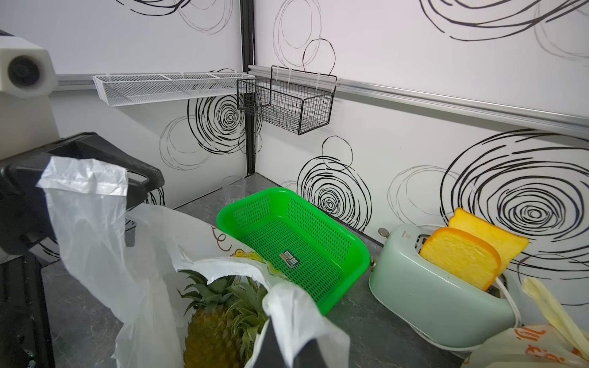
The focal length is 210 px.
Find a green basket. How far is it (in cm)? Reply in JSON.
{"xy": [299, 239], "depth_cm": 64.3}
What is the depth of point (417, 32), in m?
0.468
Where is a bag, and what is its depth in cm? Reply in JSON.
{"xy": [95, 198], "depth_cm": 15.4}
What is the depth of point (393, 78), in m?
0.527
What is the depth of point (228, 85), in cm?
71.3
